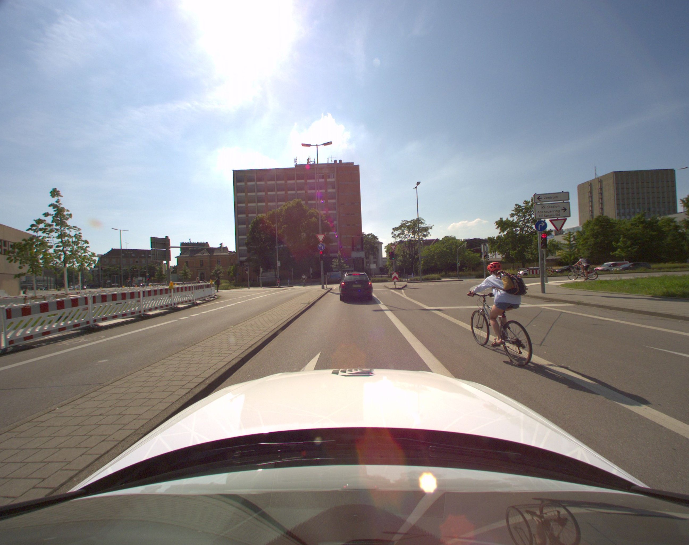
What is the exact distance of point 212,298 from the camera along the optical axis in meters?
18.6

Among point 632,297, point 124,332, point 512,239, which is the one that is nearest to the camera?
point 124,332

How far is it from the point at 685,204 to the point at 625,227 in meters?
11.1

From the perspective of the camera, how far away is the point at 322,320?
7971 mm

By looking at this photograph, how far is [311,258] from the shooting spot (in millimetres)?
60604

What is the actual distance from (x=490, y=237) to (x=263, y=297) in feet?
174

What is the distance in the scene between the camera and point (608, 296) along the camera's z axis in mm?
11126

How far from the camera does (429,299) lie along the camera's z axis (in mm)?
13452

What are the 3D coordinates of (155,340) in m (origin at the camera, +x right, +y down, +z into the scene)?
(-4.71, 1.67, 6.28)

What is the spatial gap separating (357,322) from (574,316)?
6571mm

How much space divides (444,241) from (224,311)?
4855 centimetres

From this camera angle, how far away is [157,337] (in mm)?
6577

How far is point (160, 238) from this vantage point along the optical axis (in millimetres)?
26807

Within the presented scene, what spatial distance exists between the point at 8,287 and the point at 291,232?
40.2 m

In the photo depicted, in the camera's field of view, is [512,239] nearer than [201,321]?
No

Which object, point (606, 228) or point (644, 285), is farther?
point (606, 228)

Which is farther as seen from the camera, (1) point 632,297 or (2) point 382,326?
(1) point 632,297

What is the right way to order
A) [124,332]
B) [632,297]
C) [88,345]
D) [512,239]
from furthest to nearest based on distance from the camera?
[512,239]
[632,297]
[124,332]
[88,345]

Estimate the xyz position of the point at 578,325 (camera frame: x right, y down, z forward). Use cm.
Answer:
(597, 140, 673)

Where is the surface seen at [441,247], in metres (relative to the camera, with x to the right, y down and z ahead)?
(17.87, -4.40, 50.10)

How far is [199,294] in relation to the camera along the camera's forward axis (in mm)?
15850

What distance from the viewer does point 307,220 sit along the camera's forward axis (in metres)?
60.7

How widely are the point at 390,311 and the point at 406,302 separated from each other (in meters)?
3.02
